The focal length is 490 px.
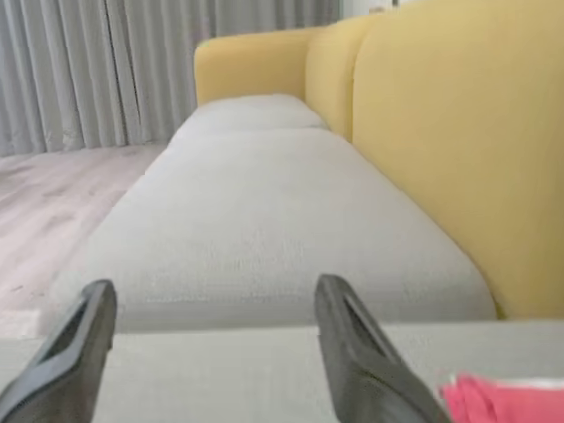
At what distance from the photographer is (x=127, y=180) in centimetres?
262.1

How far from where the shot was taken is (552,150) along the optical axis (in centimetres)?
54.7

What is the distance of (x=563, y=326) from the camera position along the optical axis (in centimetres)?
43.4

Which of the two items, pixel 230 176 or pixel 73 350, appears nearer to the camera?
pixel 73 350

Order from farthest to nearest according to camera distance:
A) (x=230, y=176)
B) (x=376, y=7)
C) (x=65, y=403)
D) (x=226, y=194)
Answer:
(x=376, y=7), (x=230, y=176), (x=226, y=194), (x=65, y=403)

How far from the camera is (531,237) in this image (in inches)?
22.75

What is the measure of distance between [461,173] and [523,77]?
179 millimetres

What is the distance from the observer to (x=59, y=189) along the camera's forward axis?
2.491m

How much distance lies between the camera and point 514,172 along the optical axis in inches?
23.90

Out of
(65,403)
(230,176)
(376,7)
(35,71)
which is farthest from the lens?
(35,71)

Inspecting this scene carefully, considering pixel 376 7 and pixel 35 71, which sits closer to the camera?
pixel 376 7

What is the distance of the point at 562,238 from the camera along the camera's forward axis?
54.4 centimetres

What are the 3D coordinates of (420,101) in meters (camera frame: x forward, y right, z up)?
(0.944, 0.242, 0.193)

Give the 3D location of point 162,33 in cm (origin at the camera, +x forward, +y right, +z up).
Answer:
(353.1, -85.1, 125.7)

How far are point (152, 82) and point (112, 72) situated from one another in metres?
0.300

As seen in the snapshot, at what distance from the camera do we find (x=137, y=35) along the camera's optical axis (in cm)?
352.0

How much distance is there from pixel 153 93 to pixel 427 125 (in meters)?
3.076

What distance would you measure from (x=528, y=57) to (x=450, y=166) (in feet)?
0.743

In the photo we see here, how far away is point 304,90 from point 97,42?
1707 mm

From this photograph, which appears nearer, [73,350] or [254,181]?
[73,350]

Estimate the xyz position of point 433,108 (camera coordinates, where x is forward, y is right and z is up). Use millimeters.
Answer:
(878, 246, 168)

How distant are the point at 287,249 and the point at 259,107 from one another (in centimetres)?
160.8

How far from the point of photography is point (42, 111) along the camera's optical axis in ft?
11.844
